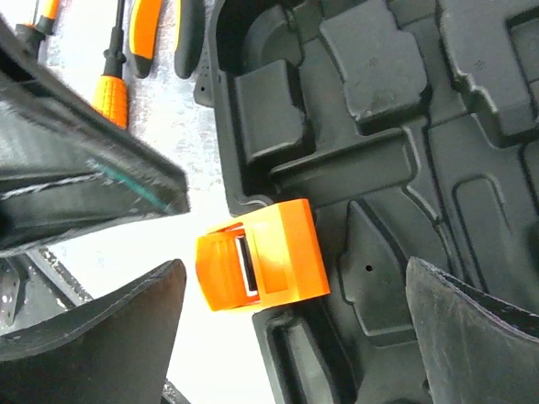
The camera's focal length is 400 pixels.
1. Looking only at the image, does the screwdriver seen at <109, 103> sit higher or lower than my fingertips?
Higher
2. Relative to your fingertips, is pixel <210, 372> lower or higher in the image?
Lower
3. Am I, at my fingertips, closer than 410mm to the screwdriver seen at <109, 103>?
Yes
